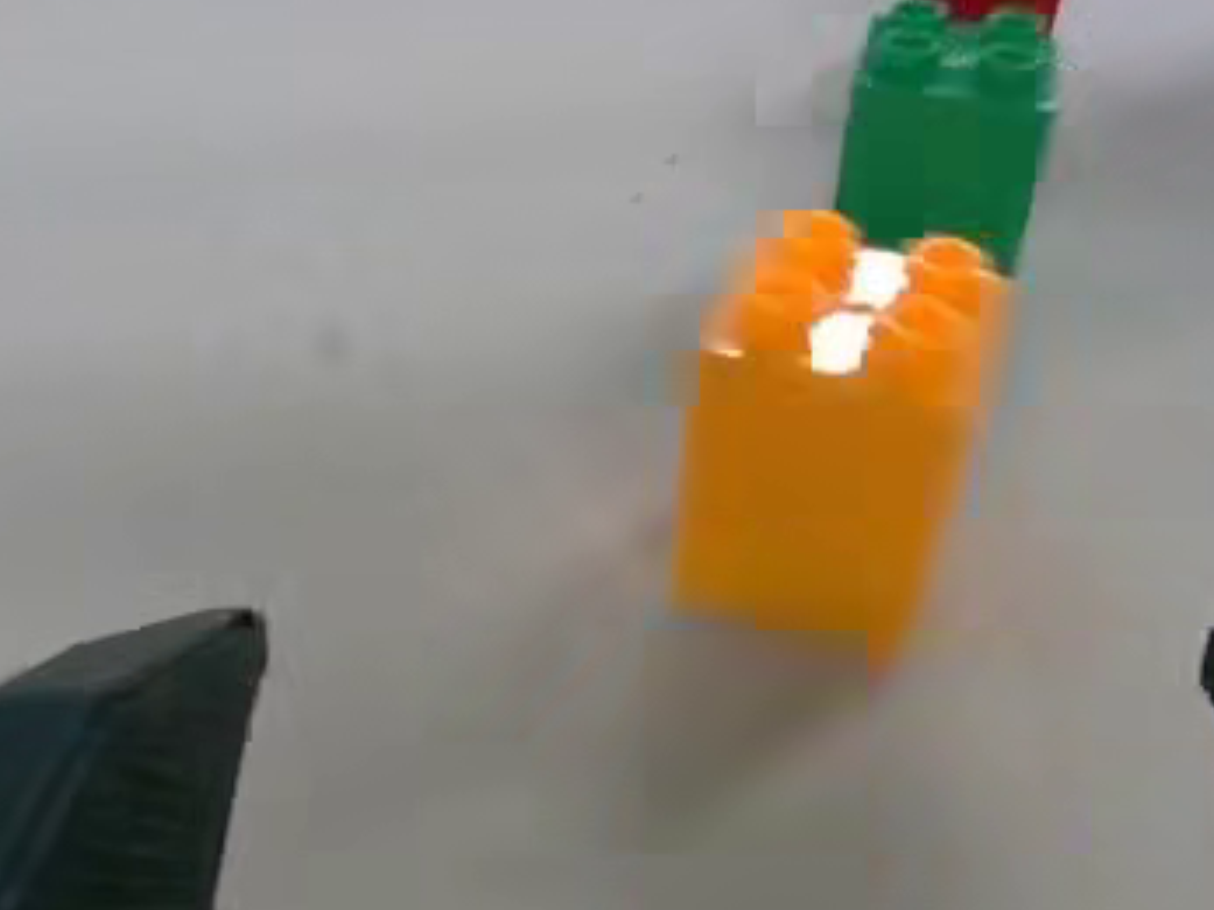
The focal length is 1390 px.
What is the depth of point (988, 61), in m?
0.226
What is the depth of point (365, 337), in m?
0.219
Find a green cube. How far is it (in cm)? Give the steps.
Pixel: (949, 117)
Endpoints: (853, 107), (1044, 147)
Apparent size = √((1044 - 853)² + (147 - 107)²) = 195 px
True size ≈ 3.2 cm
Distance from the camera = focal length × true size / apparent size = 1390 × 3.2 / 195 = 22.8 cm
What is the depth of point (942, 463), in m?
0.159
